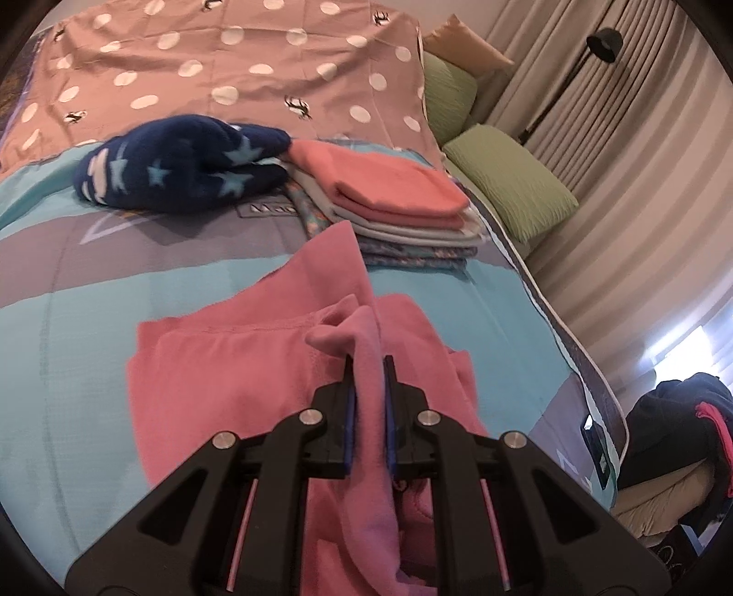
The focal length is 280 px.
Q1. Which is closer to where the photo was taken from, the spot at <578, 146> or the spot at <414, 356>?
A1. The spot at <414, 356> is closer.

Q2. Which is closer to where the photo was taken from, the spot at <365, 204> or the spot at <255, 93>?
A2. The spot at <365, 204> is closer.

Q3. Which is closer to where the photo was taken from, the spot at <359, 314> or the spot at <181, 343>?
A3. The spot at <359, 314> is closer.

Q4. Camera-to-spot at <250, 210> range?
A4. Roughly 28 cm.

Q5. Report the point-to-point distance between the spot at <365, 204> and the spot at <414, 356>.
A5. I'd say 14 cm.

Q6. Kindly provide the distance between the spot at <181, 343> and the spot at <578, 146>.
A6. approx 126 cm

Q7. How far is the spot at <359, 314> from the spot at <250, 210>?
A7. Straight line: 23 cm.

